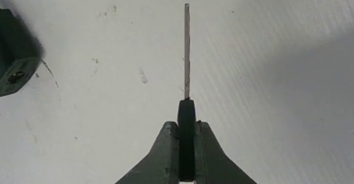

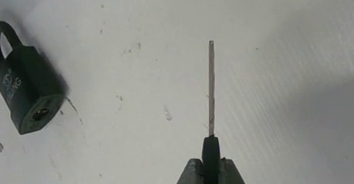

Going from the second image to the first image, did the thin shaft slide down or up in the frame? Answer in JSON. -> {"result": "up"}
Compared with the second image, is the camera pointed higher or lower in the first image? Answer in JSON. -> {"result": "lower"}
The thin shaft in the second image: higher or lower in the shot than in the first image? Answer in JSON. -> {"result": "lower"}
